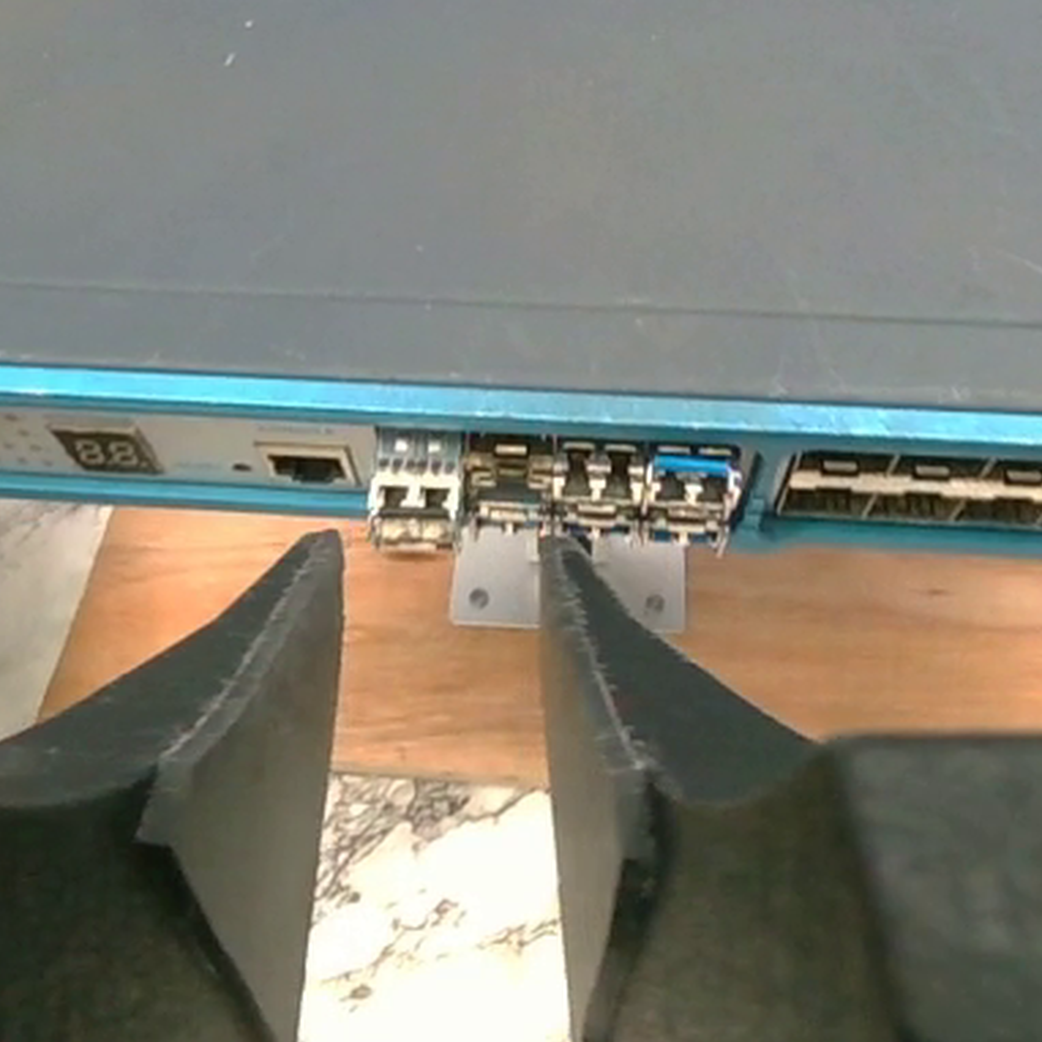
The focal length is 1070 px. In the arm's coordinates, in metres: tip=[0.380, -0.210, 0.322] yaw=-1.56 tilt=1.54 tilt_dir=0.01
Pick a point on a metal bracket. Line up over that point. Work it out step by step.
Metal bracket: at (495, 587)
Spot straight below the gripper: (541, 993)
Error right in the image ≈ -0.014 m
Error up in the image ≈ 0.155 m
Image right, in the arm's axes = (cos(yaw), sin(yaw)) = (cos(-1.56), sin(-1.56)) = (0.011, -1.000)
Image up, in the arm's axes = (-sin(yaw), cos(yaw)) = (1.000, 0.011)
Move = error right · image right + error up · image up = -0.014 · (0.011, -1.000) + 0.155 · (1.000, 0.011) = (0.155, 0.016) m
Goal = tip + move = (0.380, -0.210) + (0.155, 0.016) = (0.535, -0.194) m
Length of the move = √(0.155² + 0.016²) = 0.156 m
Lined up before the move (within 0.02 m)? 0.156 ≥ 0.02, so no
